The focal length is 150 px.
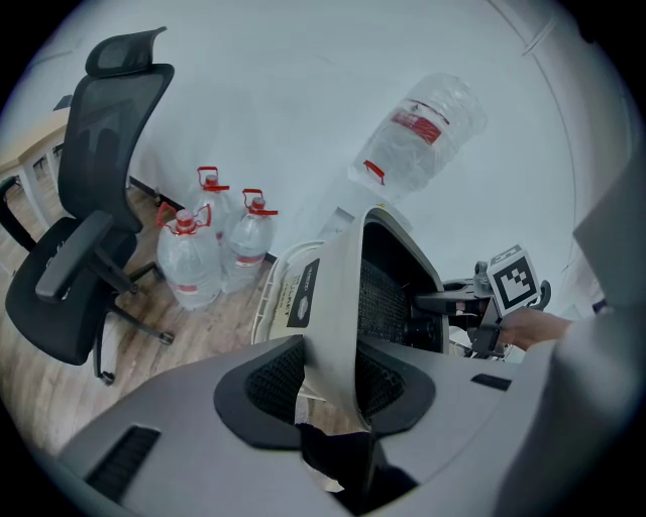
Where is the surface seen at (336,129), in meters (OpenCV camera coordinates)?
(0.060, -0.511, 0.486)

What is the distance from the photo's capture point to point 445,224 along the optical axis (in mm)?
685

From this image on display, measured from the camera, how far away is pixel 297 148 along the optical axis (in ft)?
1.817

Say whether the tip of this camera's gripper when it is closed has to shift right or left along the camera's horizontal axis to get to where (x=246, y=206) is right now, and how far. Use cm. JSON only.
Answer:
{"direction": "left", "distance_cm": 34.2}

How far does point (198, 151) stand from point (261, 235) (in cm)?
58.5

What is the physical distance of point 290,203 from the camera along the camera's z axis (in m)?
0.726

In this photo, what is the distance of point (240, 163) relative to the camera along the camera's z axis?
1.989 feet

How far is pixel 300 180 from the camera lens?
2.112 ft

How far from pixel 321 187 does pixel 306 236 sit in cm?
25.0

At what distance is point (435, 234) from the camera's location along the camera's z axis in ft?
2.415

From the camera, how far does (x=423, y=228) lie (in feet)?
2.381

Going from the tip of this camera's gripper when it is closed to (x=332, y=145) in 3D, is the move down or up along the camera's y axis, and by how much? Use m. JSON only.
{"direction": "up", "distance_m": 0.519}

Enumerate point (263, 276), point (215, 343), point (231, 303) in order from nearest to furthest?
point (215, 343) → point (231, 303) → point (263, 276)

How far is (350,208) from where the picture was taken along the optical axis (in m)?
0.458

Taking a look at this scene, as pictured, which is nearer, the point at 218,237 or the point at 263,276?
the point at 218,237

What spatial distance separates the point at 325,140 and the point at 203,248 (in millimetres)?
613

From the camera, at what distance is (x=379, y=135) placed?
0.417m

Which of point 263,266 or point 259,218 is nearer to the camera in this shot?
point 259,218

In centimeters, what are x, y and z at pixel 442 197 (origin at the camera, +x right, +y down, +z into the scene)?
(59.0, -30.6, 59.3)

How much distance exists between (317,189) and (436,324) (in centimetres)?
66.4

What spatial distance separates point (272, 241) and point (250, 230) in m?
0.174

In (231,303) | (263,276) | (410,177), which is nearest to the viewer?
(410,177)

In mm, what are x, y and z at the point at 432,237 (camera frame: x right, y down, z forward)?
(636, -129, 753)

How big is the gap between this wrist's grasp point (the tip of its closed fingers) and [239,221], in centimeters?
65.7

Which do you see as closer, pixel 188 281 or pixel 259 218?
pixel 188 281

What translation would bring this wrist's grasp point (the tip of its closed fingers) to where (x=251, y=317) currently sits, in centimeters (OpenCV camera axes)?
(-38.7, 26.1, 65.1)

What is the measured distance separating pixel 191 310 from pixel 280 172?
792 mm
